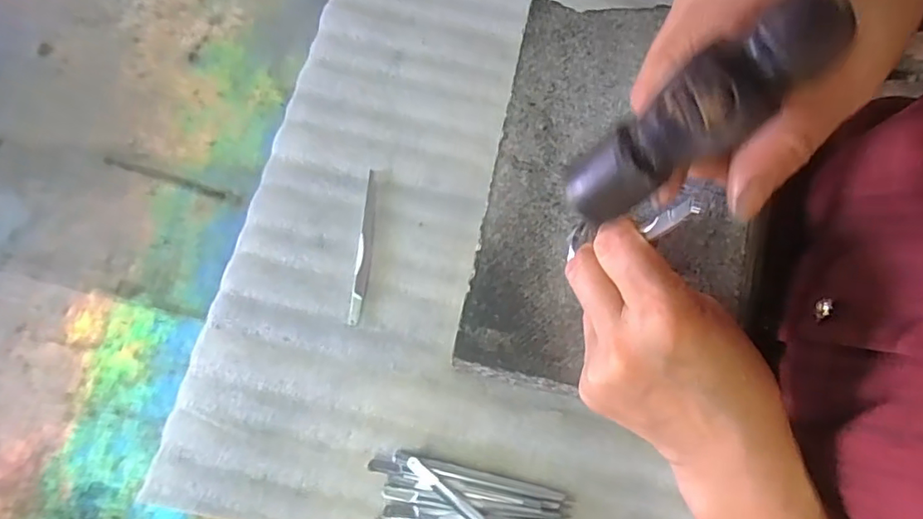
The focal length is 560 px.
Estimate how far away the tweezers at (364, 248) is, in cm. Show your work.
Edges: (376, 172), (353, 326)
Real size parallel to the image plane: about 10.2 cm
Size in the image = sqrt((376 - 353)^2 + (326 - 172)^2) = 156 px
Distance from the camera = focal length * real size / size in the image = 560 * 10.2 / 156 = 36.6 cm
